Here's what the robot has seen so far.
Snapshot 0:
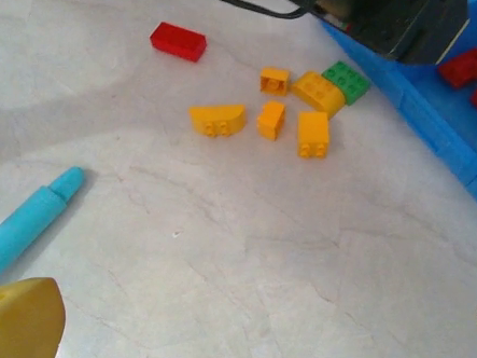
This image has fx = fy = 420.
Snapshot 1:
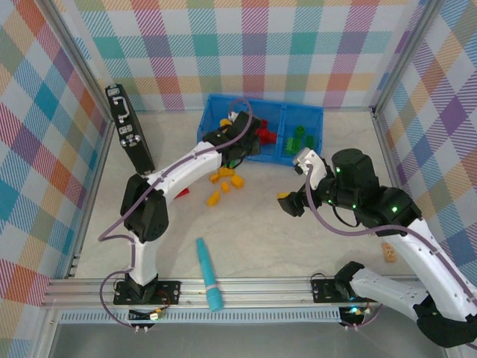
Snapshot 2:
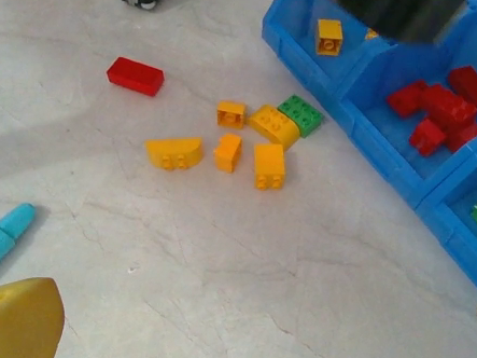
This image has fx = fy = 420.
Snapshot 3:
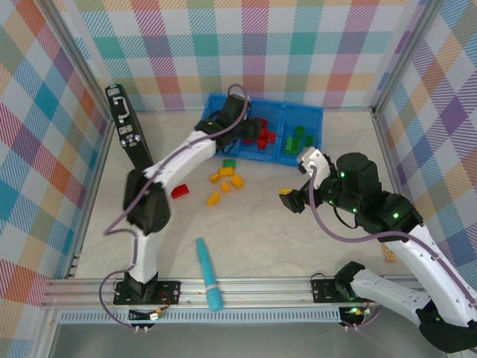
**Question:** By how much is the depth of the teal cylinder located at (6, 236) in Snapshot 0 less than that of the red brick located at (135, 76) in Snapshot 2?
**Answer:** 13.9cm

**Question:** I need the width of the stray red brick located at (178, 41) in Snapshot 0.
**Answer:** 3.5cm

